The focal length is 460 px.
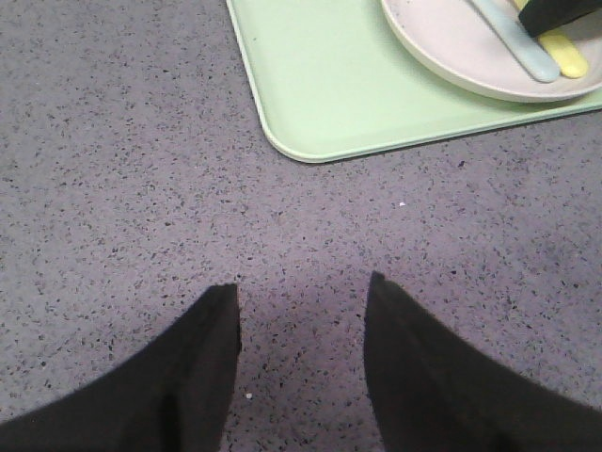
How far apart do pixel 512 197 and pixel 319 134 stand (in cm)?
13.1

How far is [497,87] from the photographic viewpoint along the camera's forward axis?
0.990 feet

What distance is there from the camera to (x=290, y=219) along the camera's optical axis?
0.916 feet

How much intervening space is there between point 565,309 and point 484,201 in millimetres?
77

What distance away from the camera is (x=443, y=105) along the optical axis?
32.6 cm

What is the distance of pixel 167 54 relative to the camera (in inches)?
12.99

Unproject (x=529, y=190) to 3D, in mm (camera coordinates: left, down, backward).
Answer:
(-148, -9, -302)

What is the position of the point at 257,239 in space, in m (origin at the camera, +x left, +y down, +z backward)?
(0.026, 0.020, -0.271)

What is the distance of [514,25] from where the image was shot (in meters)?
0.352

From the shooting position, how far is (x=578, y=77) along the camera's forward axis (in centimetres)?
33.7

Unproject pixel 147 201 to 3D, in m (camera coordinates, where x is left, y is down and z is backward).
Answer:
(0.092, -0.002, -0.276)

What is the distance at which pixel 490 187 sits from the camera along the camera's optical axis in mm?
301

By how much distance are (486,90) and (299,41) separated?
0.137m

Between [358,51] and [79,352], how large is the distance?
0.877 feet

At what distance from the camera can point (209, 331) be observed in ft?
0.297

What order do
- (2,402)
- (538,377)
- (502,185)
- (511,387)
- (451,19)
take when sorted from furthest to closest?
(451,19) → (502,185) → (538,377) → (2,402) → (511,387)

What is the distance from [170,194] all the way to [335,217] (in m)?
0.101

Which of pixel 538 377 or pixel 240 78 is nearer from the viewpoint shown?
pixel 538 377

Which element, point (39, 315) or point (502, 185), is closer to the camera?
point (39, 315)

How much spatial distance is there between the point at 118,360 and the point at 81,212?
3.52 inches

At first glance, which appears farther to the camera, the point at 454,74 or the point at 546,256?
the point at 454,74

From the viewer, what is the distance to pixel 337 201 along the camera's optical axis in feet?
0.943

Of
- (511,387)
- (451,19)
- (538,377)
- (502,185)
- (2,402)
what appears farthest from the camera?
(451,19)
